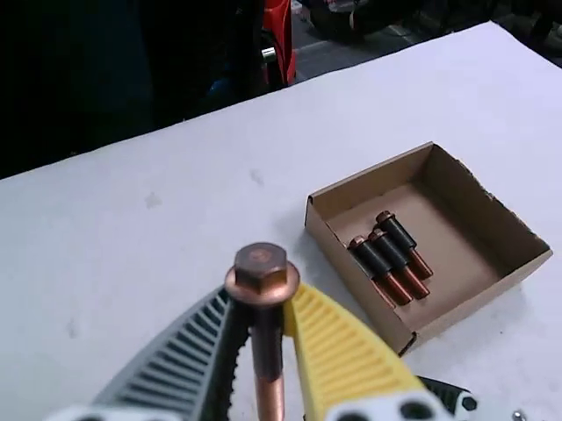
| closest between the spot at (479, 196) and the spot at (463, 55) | the spot at (479, 196) |
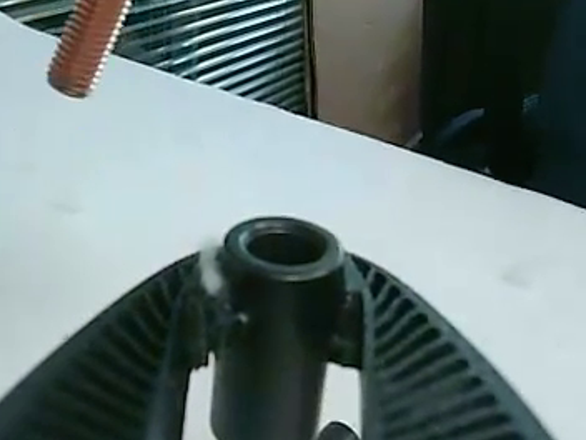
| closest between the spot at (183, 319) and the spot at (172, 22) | the spot at (183, 319) |
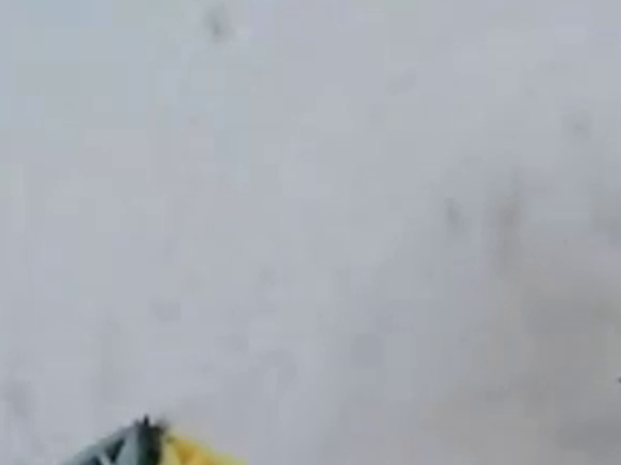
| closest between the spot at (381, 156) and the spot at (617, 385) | the spot at (617, 385) |
